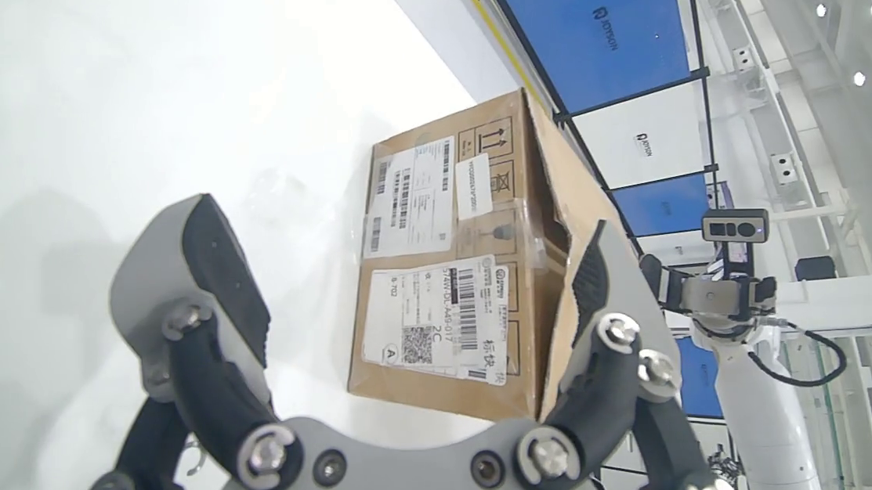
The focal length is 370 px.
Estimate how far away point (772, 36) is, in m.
4.515
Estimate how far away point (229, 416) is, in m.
0.068
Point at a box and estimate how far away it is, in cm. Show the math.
Pixel: (478, 206)
Edge pixels: (468, 415), (508, 95)
Apparent span = sqrt((508 - 468)^2 + (415 - 95)^2) = 322 px
Physical span ≈ 23.3 cm
Depth = focal length * physical span / apparent span = 370 * 23.3 / 322 = 26.8 cm
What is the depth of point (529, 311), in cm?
23.5
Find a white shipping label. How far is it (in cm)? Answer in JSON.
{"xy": [408, 217], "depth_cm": 32.1}
